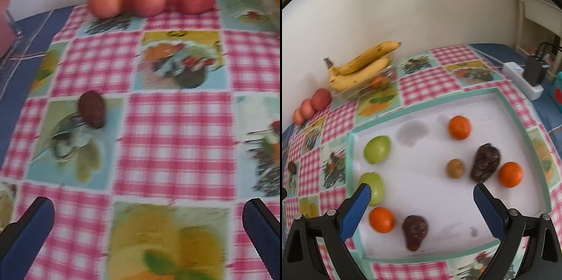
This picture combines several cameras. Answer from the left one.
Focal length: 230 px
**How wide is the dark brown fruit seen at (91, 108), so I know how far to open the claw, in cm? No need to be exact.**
3 cm

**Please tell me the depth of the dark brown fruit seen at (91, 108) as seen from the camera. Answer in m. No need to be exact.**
0.24 m

